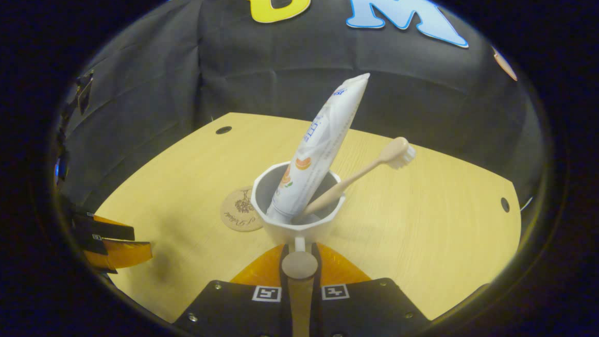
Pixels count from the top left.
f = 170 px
measured distance the coaster at <237, 211> to the spot at pixel <297, 238>	0.15 m
sensor-to-spot at pixel <175, 197> distance	0.27 m
the spot at pixel <315, 256> depth from viewpoint	0.11 m
depth of the coaster at <237, 211>	0.24 m
